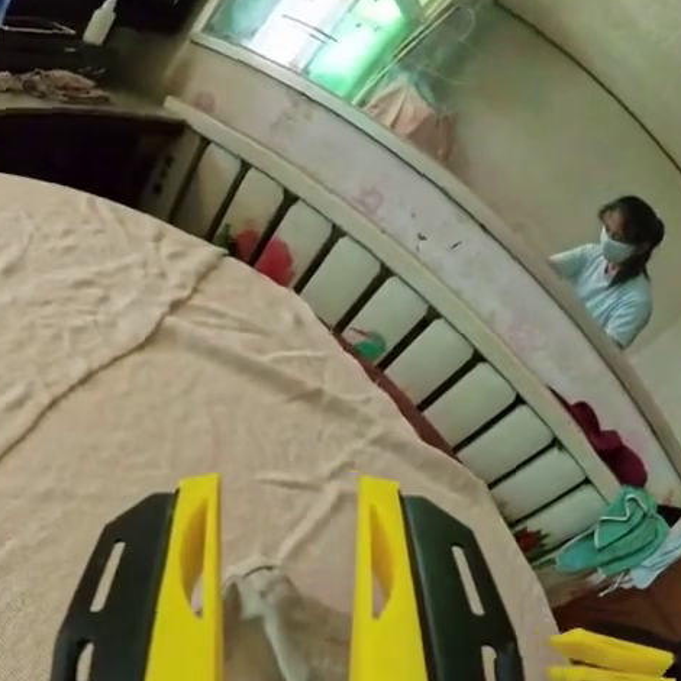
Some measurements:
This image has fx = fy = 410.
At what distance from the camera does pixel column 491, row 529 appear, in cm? 49.7 cm
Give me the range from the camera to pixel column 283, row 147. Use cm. 99.4 cm
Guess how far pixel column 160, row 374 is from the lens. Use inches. 14.2 in
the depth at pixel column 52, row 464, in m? 0.235 m
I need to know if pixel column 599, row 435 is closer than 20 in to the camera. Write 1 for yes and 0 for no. 0
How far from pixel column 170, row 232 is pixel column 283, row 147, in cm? 54.5 cm
